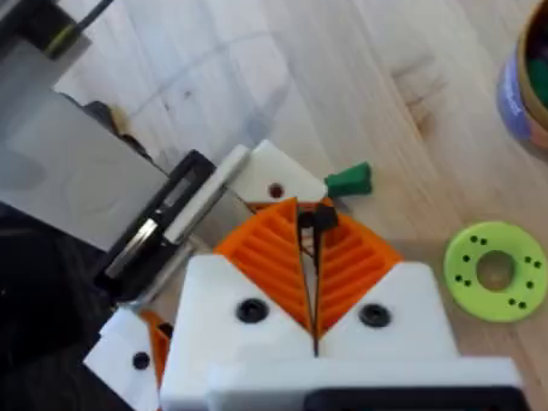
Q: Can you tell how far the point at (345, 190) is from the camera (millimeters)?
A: 414 mm
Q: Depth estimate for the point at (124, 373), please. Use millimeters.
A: 251 mm
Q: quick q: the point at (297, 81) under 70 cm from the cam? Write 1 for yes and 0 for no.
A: 1
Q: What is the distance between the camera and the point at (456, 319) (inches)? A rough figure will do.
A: 16 in
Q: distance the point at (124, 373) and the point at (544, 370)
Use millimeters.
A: 355 mm
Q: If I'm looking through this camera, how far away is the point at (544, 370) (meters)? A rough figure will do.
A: 0.38 m
